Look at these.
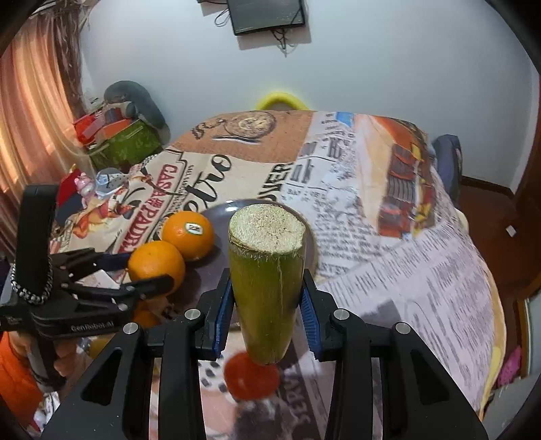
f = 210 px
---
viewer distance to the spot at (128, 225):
31.8 cm.
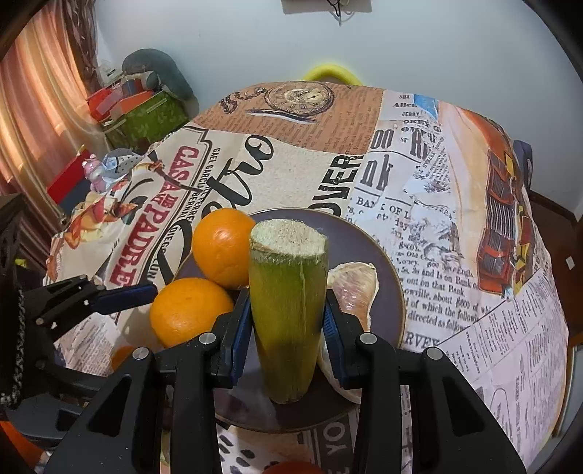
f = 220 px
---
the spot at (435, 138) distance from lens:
25.0 cm.
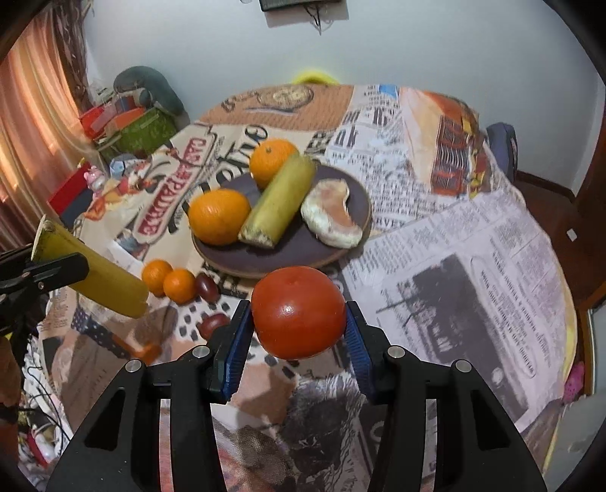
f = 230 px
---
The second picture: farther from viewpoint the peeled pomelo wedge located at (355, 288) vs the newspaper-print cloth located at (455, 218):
The newspaper-print cloth.
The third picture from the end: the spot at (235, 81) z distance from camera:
105.8 cm.
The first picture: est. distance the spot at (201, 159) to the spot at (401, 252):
42.4 cm.
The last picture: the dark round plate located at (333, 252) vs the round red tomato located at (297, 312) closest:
The round red tomato.
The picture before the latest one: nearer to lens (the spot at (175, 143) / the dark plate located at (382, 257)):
The dark plate located at (382, 257).
